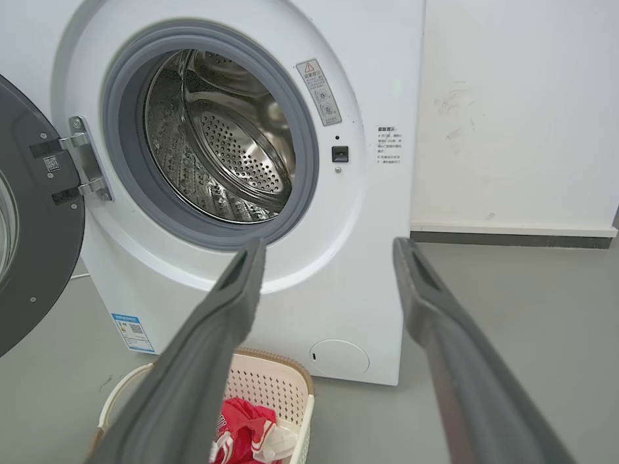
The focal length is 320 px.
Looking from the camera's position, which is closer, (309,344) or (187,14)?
(187,14)

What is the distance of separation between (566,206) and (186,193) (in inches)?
42.65

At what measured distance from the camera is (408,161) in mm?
403

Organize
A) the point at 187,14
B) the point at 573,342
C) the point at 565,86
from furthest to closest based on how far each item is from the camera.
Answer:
the point at 565,86, the point at 573,342, the point at 187,14

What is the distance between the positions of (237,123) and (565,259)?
105.4cm

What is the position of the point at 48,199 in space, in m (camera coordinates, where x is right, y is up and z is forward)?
(-0.391, 0.049, 0.489)

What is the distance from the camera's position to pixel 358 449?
0.564 metres

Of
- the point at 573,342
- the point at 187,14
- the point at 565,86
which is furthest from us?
the point at 565,86

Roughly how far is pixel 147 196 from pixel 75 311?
670 millimetres

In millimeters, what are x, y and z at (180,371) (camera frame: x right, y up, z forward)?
(-26, -29, 67)

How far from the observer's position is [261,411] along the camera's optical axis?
61.2cm

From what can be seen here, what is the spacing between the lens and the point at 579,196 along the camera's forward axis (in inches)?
36.55

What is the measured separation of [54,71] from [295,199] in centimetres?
39.4

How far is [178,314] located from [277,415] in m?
0.274

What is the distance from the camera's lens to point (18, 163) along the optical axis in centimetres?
44.9

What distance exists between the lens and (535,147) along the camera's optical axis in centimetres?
89.4

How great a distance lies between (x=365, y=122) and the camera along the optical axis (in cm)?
39.3

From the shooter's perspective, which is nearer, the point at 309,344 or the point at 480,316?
the point at 309,344

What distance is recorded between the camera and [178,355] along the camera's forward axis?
0.071 m

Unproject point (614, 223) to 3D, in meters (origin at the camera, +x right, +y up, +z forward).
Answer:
(1.117, 0.031, 1.105)

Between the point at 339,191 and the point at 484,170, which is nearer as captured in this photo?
the point at 339,191

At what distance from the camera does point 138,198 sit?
0.560 meters

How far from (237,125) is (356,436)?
0.751m
